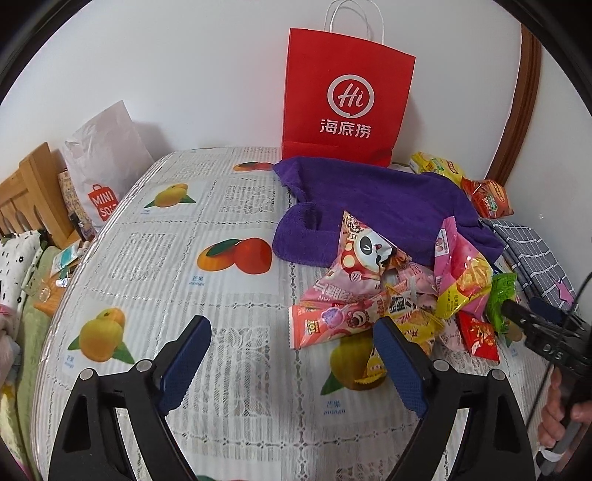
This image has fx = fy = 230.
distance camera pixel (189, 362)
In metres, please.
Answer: 0.081
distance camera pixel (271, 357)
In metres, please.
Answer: 0.168
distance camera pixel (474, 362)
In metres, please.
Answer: 0.161
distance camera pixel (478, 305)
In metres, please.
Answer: 0.179
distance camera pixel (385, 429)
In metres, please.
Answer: 0.126
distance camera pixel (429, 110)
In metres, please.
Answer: 0.406
